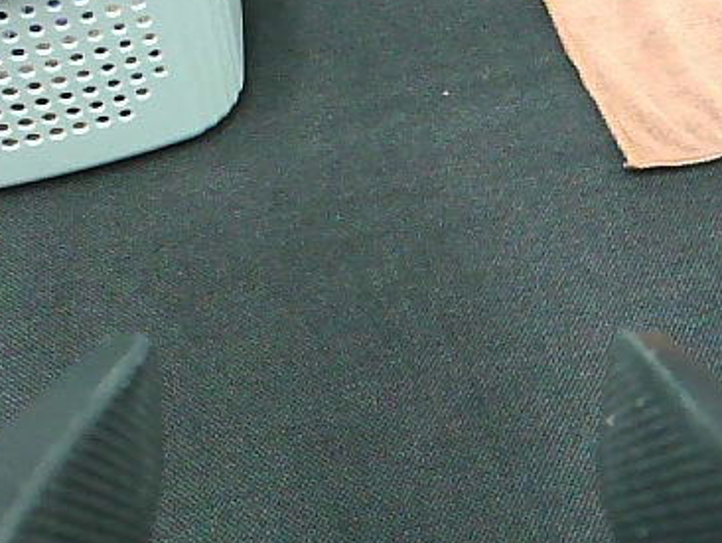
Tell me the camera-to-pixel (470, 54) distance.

About 49.3 cm.

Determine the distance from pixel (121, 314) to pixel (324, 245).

About 9.1 cm.

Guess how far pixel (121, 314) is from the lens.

About 41.9 cm.

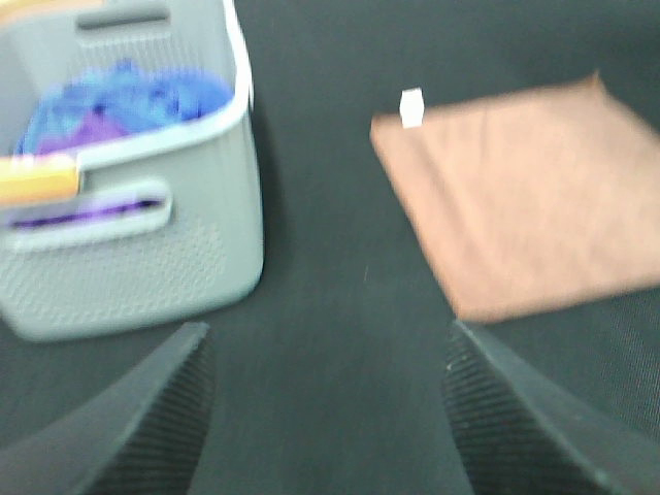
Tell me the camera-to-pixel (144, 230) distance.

About 38.4 cm.

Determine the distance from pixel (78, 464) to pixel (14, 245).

About 36.3 cm.

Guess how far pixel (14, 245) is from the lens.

About 37.1 cm.

